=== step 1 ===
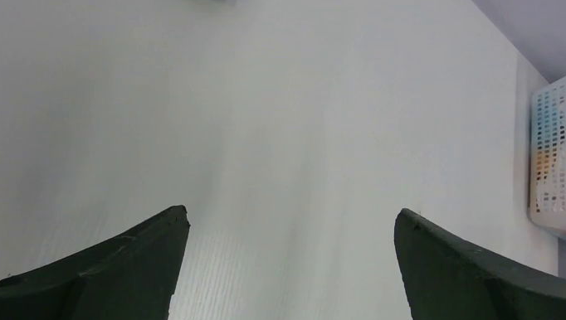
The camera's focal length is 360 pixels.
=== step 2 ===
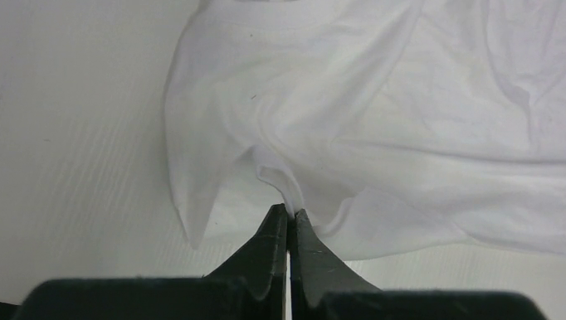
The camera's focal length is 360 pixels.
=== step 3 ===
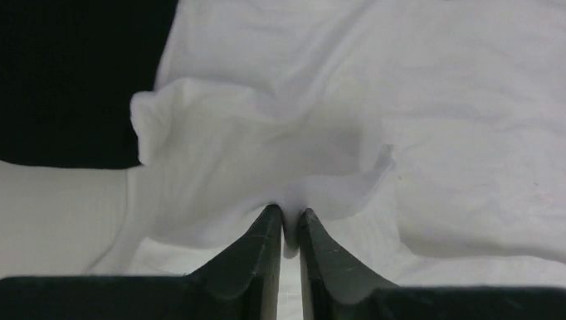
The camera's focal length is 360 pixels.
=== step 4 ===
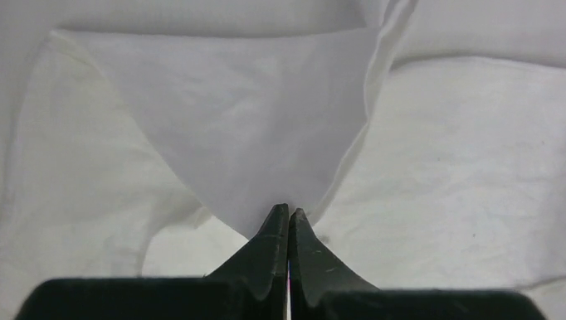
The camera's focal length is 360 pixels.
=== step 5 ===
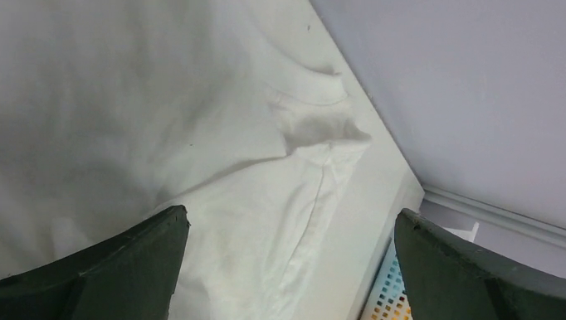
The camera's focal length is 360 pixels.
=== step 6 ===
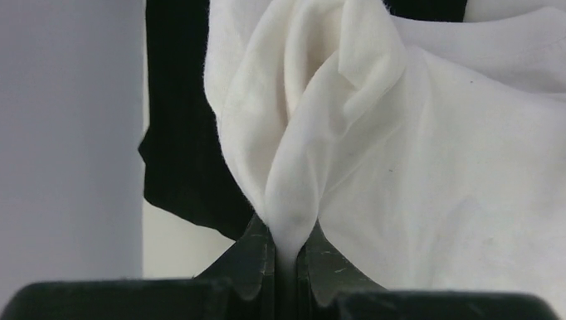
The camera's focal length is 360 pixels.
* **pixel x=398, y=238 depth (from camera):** 0.202 m
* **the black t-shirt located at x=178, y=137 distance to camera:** 0.330 m
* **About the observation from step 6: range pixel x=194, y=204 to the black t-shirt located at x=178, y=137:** 0.063 m
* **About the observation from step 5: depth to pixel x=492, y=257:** 0.090 m
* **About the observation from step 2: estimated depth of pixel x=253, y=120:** 0.269 m
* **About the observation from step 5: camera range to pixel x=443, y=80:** 0.261 m
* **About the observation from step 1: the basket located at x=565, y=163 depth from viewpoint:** 0.626 m
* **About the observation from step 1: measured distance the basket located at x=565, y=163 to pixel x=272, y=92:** 0.580 m
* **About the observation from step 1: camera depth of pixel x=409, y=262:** 0.128 m
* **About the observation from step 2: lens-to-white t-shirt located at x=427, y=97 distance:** 0.304 m
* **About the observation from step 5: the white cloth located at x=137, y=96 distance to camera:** 0.130 m
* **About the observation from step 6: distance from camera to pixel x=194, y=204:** 0.322 m
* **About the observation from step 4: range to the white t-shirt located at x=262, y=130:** 0.247 m
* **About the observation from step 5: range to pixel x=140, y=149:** 0.137 m
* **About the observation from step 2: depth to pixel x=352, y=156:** 0.288 m
